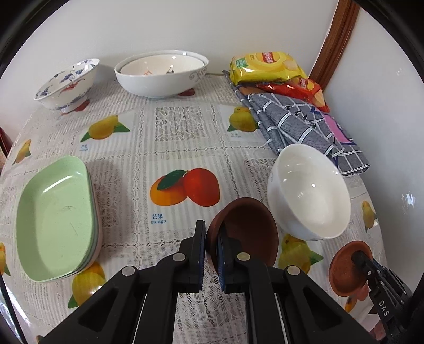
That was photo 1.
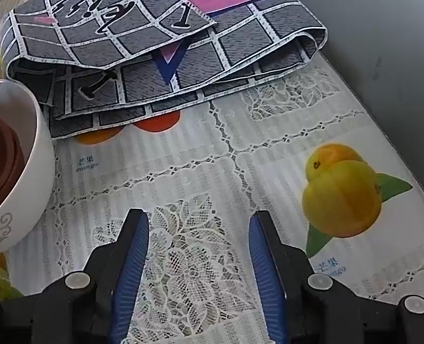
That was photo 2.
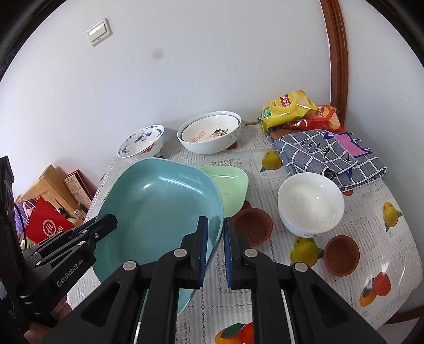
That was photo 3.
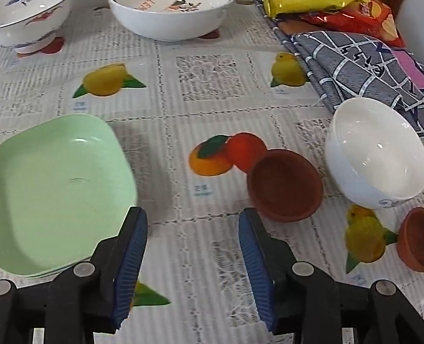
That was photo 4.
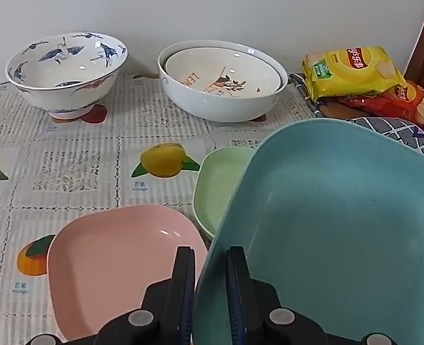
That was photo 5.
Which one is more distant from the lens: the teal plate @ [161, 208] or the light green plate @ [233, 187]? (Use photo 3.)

the light green plate

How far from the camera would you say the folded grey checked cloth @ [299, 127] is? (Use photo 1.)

0.203 meters

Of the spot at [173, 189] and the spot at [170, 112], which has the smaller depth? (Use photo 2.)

the spot at [173, 189]

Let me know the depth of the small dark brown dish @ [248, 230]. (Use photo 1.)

0.136 meters

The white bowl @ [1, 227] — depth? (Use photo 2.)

0.142 meters

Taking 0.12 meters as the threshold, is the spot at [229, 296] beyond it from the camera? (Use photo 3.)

yes

